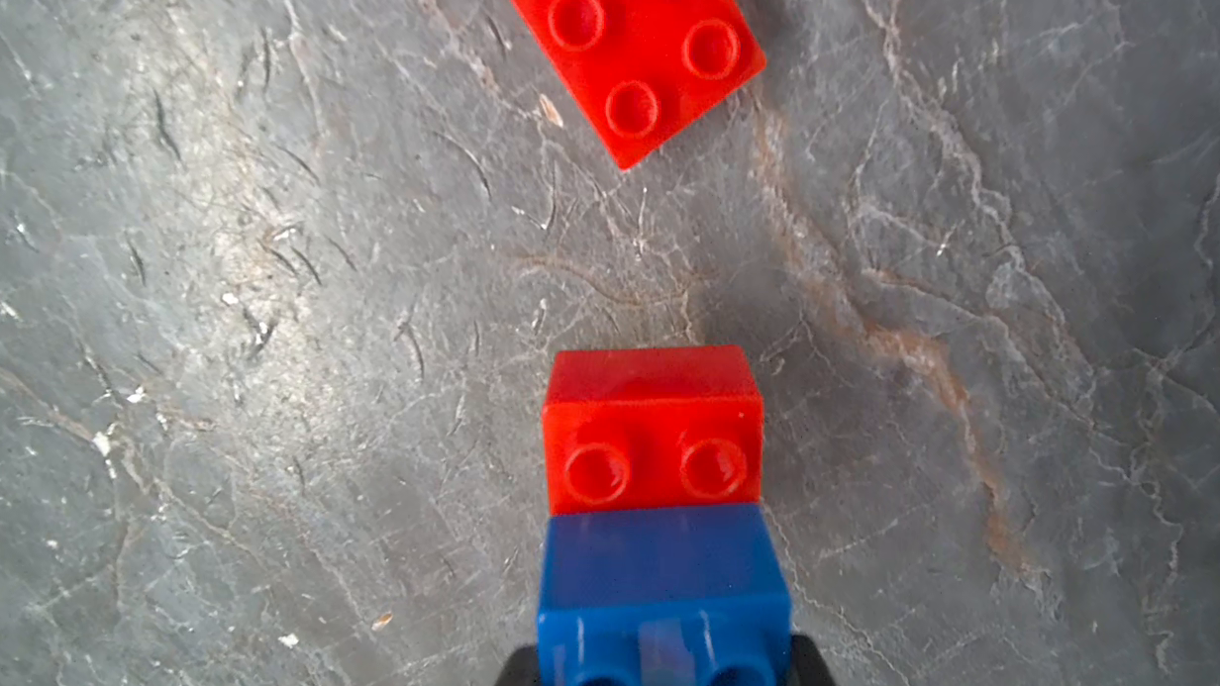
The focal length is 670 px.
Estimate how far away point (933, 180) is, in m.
0.144
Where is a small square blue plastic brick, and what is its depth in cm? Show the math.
Location: (663, 619)
Edge pixels: (541, 675), (788, 659)
Size in pixels = sqrt((788 - 541)**2 + (675 - 659)**2) = 248 px
True size ~ 3.1 cm
Distance from the camera = focal length * true size / size in pixels = 670 * 3.1 / 248 = 8.4 cm
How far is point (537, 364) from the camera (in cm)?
15.3
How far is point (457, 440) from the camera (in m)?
0.158
